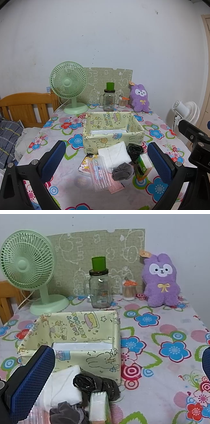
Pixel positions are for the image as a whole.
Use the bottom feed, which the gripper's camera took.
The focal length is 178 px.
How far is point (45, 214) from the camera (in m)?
0.648
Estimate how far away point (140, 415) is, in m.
0.259
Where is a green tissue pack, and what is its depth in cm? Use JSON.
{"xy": [99, 412], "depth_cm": 20.1}
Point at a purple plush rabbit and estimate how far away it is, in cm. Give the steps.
Location: (161, 281)
Opposite edges: (144, 283), (176, 278)
Apparent span = √((176 - 144)² + (283 - 278)²) = 32 px
Physical span ≈ 12.5 cm
Depth = focal length × physical span / apparent span = 178 × 12.5 / 32 = 69.5 cm
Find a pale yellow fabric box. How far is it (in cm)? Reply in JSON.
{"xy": [78, 330], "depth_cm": 43.1}
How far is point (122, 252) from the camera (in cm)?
72.8
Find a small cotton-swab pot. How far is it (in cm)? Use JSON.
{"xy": [130, 290], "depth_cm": 70.0}
